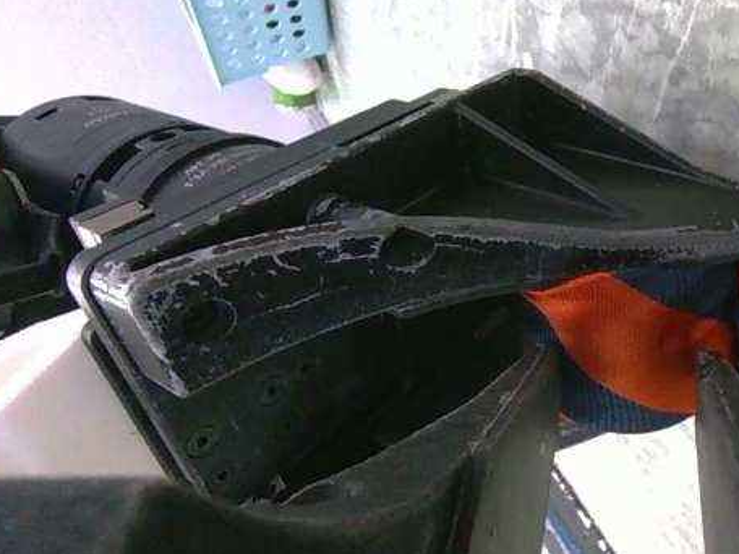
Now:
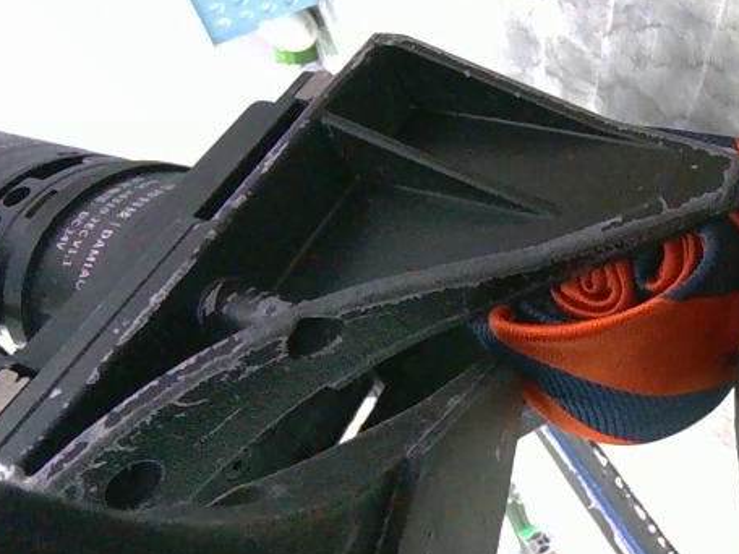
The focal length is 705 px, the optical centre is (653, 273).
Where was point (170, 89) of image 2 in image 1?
hidden
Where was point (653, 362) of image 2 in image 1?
moved
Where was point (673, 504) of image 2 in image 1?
out of view
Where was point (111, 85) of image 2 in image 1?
hidden
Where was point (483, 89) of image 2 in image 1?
moved
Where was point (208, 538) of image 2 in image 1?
on the gripper
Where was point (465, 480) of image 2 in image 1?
on the gripper
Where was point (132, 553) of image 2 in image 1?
on the gripper
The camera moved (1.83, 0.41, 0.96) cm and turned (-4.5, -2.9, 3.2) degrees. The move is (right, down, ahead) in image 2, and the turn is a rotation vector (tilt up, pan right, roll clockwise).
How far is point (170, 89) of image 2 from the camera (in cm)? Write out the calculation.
Same point in image 1: hidden, so can't triangulate
Depth ≈ 68.9 cm
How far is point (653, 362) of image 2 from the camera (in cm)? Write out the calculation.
Same point in image 1: it moved, so can't triangulate
Depth ≈ 12.6 cm
